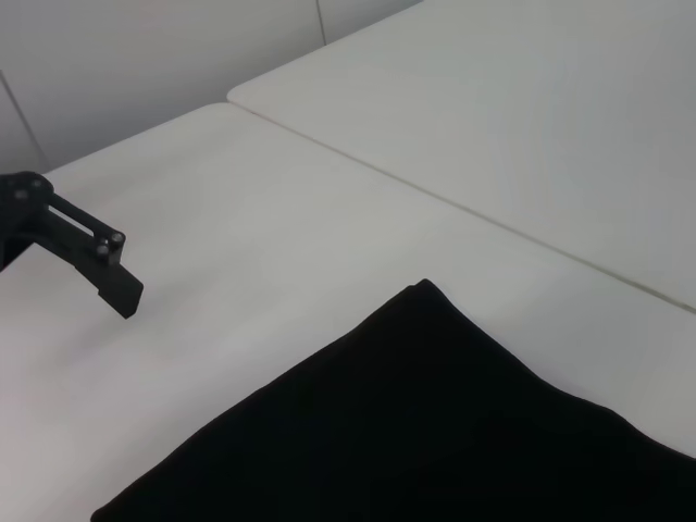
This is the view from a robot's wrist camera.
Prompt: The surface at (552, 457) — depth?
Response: The camera is 32.7 centimetres from the surface at (552, 457).

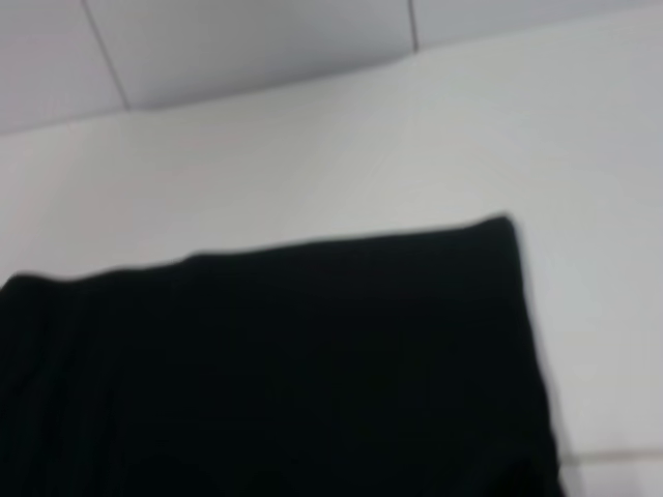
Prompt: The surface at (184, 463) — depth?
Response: The camera is 34.6 centimetres from the surface at (184, 463).

